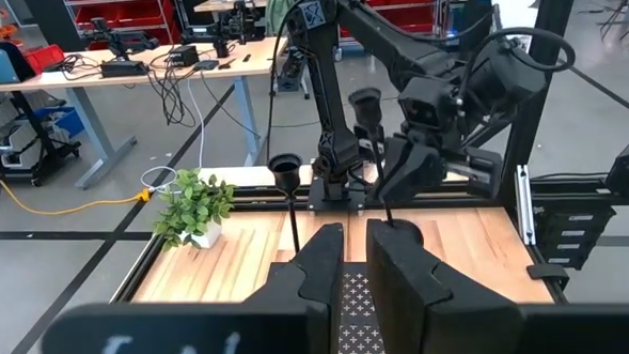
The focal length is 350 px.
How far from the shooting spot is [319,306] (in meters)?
0.056

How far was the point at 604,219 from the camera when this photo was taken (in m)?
0.717

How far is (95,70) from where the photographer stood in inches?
86.55

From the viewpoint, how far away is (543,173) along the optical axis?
7.349ft

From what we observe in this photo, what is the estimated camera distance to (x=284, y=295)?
6.1 cm

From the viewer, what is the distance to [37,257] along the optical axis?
2.055 m

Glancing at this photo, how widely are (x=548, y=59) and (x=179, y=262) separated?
76.5cm

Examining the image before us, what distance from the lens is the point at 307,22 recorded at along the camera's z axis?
0.571 meters

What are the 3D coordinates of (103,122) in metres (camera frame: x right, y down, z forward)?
(-2.192, -0.565, 3.624)

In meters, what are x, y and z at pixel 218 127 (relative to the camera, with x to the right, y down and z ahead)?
(-0.898, -0.460, 3.266)

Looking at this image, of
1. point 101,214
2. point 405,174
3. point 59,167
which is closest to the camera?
point 405,174

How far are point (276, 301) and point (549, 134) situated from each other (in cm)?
317.8

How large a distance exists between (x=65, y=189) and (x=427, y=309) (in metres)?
3.196

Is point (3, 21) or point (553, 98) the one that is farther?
point (553, 98)

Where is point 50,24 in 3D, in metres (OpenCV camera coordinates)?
(-3.526, -2.043, 4.679)

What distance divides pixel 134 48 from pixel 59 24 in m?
3.456

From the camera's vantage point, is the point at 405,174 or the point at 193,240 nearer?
the point at 405,174

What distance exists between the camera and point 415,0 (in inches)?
166.41

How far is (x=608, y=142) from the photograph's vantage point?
8.039 ft

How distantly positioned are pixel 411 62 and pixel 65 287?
2134mm

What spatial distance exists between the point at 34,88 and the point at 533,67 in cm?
263.5

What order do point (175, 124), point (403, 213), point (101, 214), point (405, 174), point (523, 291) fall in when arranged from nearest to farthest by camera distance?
point (405, 174), point (523, 291), point (403, 213), point (101, 214), point (175, 124)

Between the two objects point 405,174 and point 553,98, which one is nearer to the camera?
point 405,174
